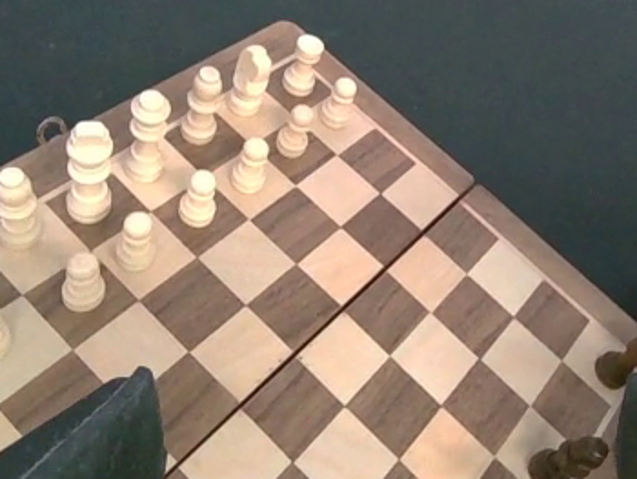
Work out which of the surface at (461,170) and the surface at (392,73) is closer to the camera.
Answer: surface at (461,170)
is the surface at (106,10) closer than 20 cm to the camera
Answer: no
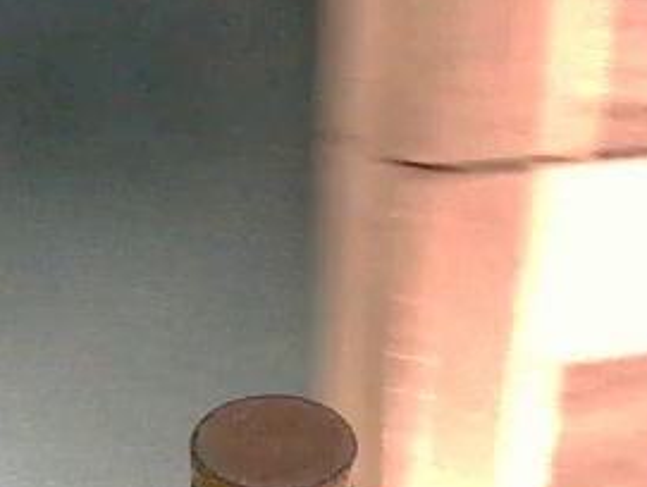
is the surface at (493,75) closer than 20 cm to the camera
Answer: yes
